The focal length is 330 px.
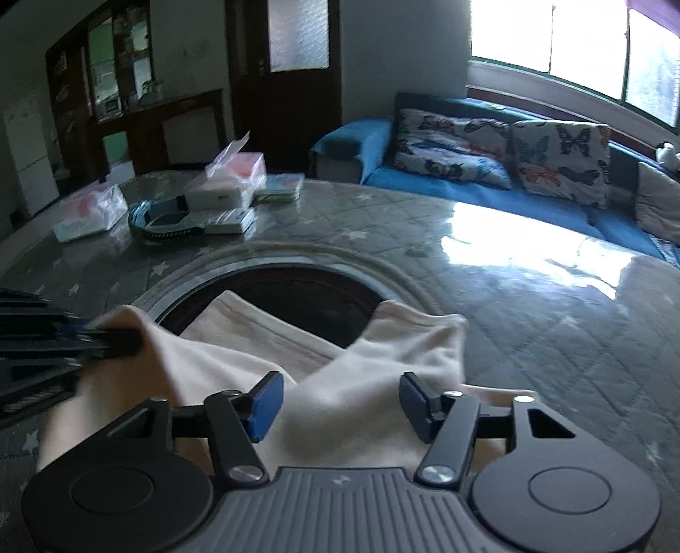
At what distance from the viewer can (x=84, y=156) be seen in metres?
2.92

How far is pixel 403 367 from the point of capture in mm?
208

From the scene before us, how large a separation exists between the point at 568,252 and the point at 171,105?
2.31 m

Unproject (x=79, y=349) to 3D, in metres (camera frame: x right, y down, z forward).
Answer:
(-0.156, 0.040, 0.145)

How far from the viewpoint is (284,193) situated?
463 mm

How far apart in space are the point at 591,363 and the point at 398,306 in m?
0.19

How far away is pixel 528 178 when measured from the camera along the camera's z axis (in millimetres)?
1472

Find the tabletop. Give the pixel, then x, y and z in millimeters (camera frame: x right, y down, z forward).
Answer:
[517,311], at (167, 31, 273)

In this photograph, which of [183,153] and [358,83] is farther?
[183,153]

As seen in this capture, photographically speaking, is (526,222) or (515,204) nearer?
(526,222)

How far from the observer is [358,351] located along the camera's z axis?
0.766ft

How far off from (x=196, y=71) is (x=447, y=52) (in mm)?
1826

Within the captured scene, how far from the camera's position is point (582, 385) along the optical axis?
0.20m

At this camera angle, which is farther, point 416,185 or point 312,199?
point 416,185

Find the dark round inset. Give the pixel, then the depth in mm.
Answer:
[296,289], 308 mm

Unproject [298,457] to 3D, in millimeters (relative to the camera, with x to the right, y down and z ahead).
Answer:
(-23, 97, 156)

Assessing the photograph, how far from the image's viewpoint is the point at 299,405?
0.17 m

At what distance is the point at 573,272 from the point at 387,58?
1.88 meters

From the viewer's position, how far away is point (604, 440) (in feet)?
0.52
